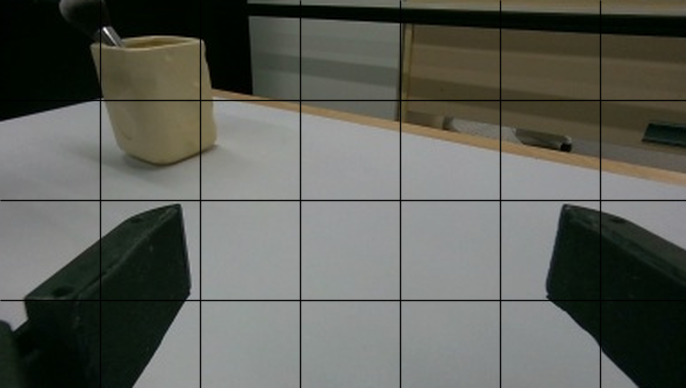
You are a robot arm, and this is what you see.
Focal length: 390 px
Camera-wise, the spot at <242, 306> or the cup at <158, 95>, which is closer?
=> spot at <242, 306>
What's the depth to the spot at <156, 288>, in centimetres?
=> 7.8
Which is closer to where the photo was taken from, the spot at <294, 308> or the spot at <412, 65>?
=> spot at <294, 308>
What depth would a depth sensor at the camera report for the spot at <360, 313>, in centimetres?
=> 20.9
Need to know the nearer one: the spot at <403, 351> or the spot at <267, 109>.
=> spot at <403, 351>
